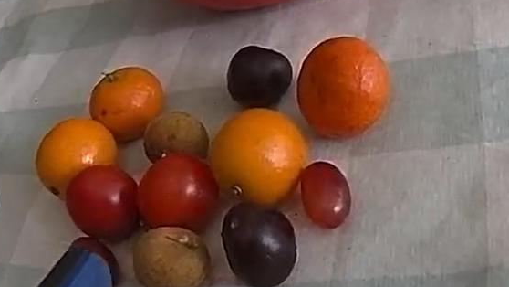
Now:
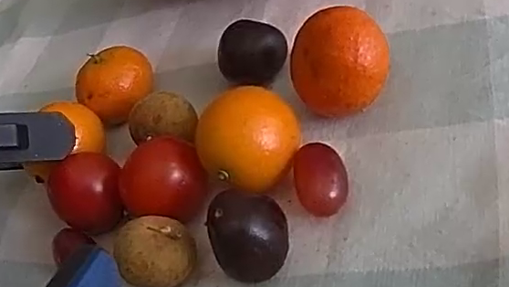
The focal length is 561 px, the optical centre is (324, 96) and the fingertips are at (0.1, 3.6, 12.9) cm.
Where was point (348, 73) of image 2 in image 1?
[352, 98]
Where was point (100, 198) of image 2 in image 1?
[118, 210]
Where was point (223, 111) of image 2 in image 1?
[235, 131]
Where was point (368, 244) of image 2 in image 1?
[370, 253]
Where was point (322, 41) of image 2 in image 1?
[328, 69]
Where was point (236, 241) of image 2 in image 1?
[249, 250]
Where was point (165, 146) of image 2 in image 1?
[180, 163]
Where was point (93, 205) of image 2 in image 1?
[111, 215]
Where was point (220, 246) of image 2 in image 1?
[234, 254]
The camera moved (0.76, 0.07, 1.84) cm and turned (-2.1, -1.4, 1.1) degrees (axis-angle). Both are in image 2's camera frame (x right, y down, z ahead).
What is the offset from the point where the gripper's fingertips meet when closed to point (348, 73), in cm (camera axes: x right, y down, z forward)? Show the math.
Same point in image 1: (352, 98)
Lens distortion: small
With the camera's turn undone = (352, 98) rotated by (2.1, 1.4, -1.1) degrees = (366, 77)
Disparity in x = 366 - 348 = 18 px
Pixels from centre = 366 - 324 = 42 px
Depth = (focal length * move right - pixels from centre * move ahead) / disparity = (561 * 0.76 - 42 * 1.84) / 18 = (426.36 - 77.28) / 18 = 349.08 / 18 = 19.4 cm
Right of the camera = (x - centre x) * depth / focal length = (348 - 324) * 19.4 / 561 = 0.8 cm
Down from the camera = (y - centre y) * depth / focal length = (73 - 96) * 19.4 / 561 = -0.8 cm
From the fingertips = (right, down, depth) - fingertips = (0.8, -0.8, 19.4) - (0.1, 3.6, 12.9) = (0.7, -4.4, 6.5) cm
Between the fingers? no
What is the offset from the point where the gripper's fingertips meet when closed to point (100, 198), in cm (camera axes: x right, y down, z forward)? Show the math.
Same point in image 1: (118, 210)
Lens distortion: noticeable, but triangulation still works here
With the camera's turn undone = (118, 210) rotated by (2.1, 1.4, -1.1) degrees = (137, 192)
Disparity in x = 137 - 100 = 37 px
Pixels from centre = 137 - 324 = -187 px
Depth = (focal length * move right - pixels from centre * move ahead) / disparity = (561 * 0.76 - (-187) * 1.84) / 37 = (426.36 - (-344.08)) / 37 = 770.44 / 37 = 20.8 cm
Right of the camera ≈ -8.9 cm
Down from the camera ≈ 4.1 cm
From the fingertips = (right, down, depth) - fingertips = (-8.9, 4.1, 20.8) - (0.1, 3.6, 12.9) = (-9.0, 0.5, 7.9) cm
Between the fingers? no
